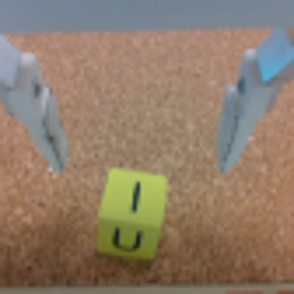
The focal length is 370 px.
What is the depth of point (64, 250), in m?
0.211
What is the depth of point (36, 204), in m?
0.229
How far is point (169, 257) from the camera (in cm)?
21.6
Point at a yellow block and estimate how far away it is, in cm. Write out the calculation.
Pixel: (131, 218)
Edge pixels: (126, 252), (137, 173)
Size in pixels = √((137 - 126)² + (252 - 173)²) = 80 px
Real size ≈ 4.4 cm
Depth = focal length × real size / size in pixels = 370 × 4.4 / 80 = 20.4 cm
